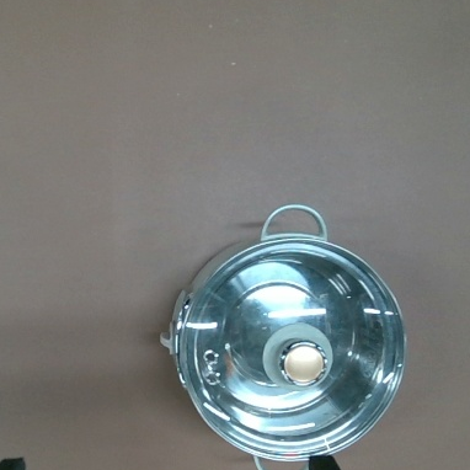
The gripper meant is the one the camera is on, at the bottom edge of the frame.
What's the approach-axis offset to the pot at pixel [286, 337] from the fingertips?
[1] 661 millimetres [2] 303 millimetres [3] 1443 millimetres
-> 2
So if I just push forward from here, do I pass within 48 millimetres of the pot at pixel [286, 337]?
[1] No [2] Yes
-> 1
